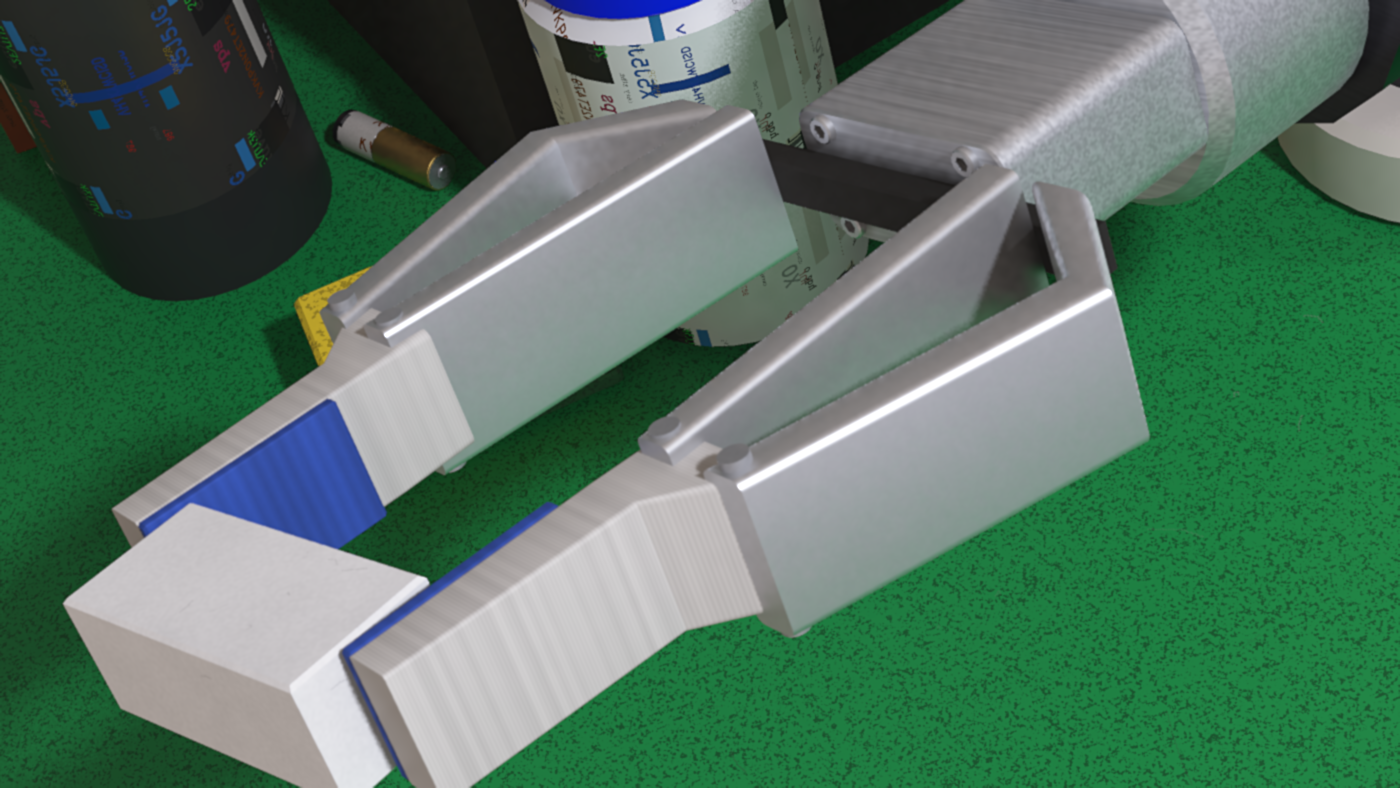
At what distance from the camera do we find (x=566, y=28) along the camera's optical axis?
2.294ft

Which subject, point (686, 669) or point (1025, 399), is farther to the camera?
point (686, 669)

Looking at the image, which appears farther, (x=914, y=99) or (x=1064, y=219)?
(x=914, y=99)

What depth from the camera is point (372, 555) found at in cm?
76.1

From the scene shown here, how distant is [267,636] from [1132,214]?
0.513 m

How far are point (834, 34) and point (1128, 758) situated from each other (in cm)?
30.9

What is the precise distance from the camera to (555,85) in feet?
2.381

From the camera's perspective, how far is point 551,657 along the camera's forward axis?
1.056ft

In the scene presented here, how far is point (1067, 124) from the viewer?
0.382m

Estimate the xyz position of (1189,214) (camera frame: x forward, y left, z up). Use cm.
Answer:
(78.5, -15.6, 5.7)

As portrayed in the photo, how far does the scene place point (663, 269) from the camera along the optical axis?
1.340 ft

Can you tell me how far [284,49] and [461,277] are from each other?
57.8 cm

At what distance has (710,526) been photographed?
1.066ft

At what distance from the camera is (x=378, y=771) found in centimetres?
32.5

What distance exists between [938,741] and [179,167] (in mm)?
325

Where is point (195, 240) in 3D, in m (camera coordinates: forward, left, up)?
(0.838, 0.172, 0.052)

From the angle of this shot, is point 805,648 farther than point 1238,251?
No
